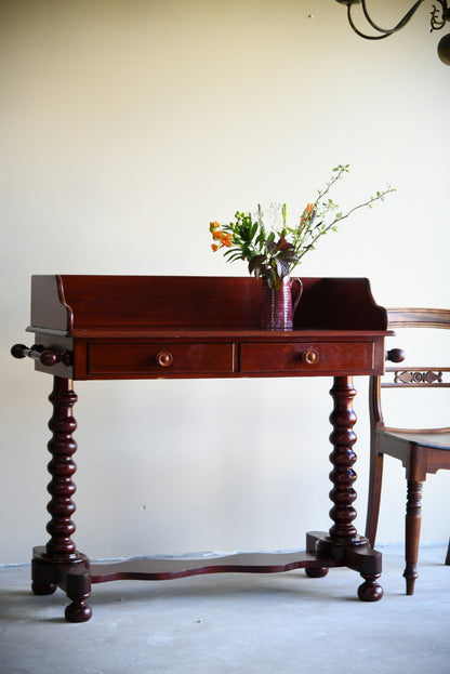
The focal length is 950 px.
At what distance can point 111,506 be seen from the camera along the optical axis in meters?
3.72

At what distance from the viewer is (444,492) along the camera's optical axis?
410 centimetres

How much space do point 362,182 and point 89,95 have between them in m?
1.18

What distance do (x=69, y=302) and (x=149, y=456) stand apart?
2.65ft

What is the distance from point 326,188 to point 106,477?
1.47 m

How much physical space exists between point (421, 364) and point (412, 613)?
1249mm

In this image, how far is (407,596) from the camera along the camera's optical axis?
329 cm

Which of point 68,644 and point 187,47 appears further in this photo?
point 187,47

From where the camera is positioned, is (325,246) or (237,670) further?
(325,246)

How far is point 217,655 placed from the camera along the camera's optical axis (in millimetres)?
2701

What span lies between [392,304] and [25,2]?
1887mm

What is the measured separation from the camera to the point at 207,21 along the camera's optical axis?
3746 millimetres

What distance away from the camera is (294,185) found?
3877mm

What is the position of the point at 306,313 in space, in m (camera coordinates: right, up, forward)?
(0.31, 0.09, 3.58)

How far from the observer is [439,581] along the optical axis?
349 cm

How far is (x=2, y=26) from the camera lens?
3533 mm

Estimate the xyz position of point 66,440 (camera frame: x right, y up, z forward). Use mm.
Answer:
(-523, -343, 3117)

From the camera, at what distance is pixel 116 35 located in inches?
144

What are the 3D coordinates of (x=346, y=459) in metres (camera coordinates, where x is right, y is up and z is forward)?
(0.44, -0.44, 3.40)

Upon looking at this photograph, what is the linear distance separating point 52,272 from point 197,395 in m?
0.76
